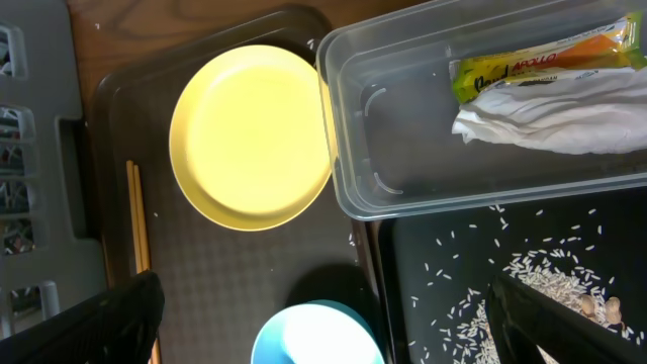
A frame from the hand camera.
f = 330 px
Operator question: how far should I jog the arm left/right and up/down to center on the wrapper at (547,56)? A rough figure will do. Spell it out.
Eighteen centimetres right, then five centimetres up.

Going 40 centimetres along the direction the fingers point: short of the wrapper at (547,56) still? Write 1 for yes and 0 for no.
0

